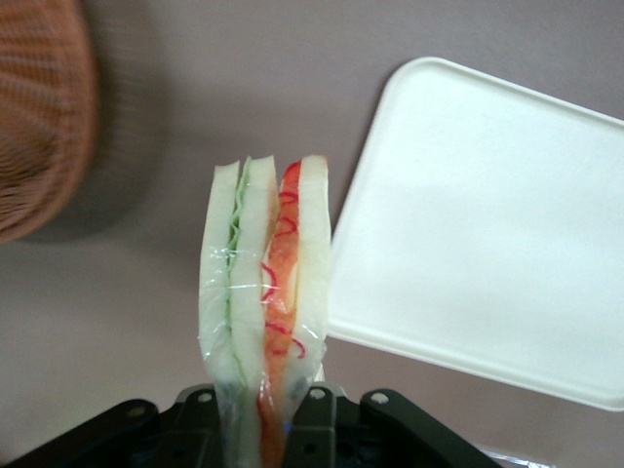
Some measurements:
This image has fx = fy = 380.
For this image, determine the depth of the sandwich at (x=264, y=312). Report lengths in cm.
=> It's about 12 centimeters away.
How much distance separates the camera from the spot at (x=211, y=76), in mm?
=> 305 millimeters or so.
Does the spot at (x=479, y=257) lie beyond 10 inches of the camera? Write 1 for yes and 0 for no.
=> 1
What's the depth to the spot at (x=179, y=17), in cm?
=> It's roughly 29 centimeters from the lens.
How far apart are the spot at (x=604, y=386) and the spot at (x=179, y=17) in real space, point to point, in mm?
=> My estimate is 542 millimeters.
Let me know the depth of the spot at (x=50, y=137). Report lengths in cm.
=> The camera is 31 centimeters from the spot at (x=50, y=137).
